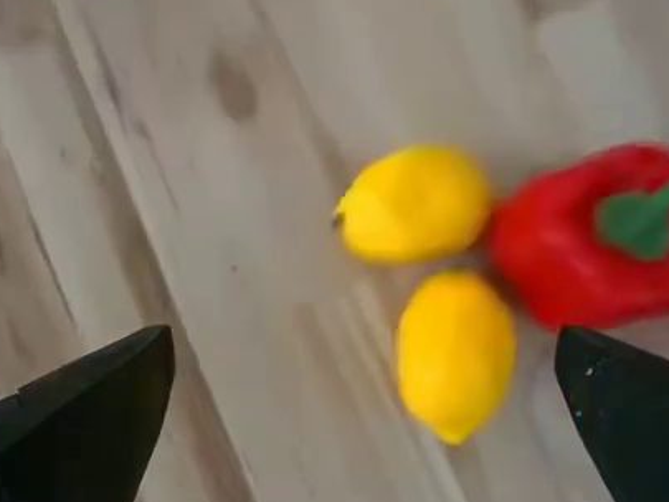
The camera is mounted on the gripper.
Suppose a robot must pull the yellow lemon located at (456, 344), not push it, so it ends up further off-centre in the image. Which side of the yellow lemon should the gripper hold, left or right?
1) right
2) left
1) right
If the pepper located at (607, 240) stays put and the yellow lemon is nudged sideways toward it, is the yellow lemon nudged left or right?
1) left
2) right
2) right
